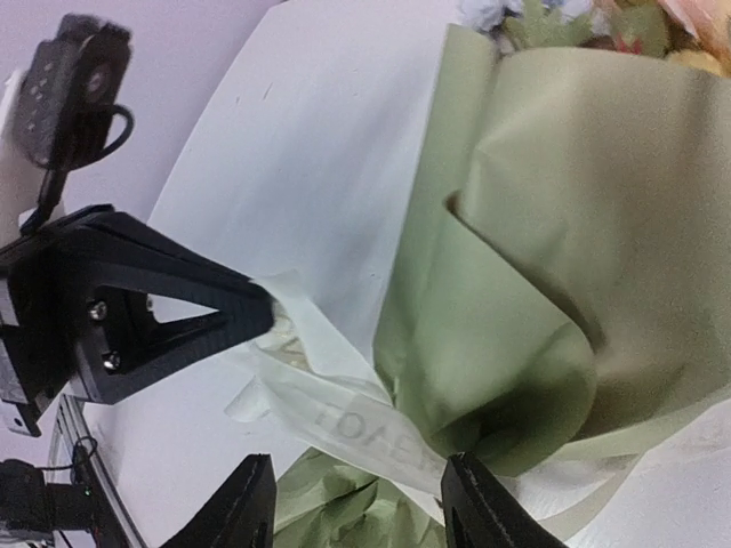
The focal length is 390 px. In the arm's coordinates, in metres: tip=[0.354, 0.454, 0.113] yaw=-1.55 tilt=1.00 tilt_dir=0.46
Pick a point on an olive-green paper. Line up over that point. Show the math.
Olive-green paper: pixel (554, 325)
Where the gripper would land: (428, 460)
Offset right in the picture ≈ 0.048 m
Offset up in the picture ≈ 0.039 m
Picture right, in the arm's axes = (cos(yaw), sin(yaw)) = (cos(-1.55), sin(-1.55)) = (0.021, -1.000)
Picture up, in the arm's axes = (-sin(yaw), cos(yaw)) = (1.000, 0.021)
Move = offset right · picture right + offset up · picture up = 0.048 · (0.021, -1.000) + 0.039 · (1.000, 0.021) = (0.040, -0.047) m
Goal = tip + move = (0.354, 0.454) + (0.040, -0.047) = (0.394, 0.407) m
Distance to move = √(0.040² + (-0.047)²) = 0.062 m
Lined up before moving (within 0.02 m)? 0.062 ≥ 0.02, so no
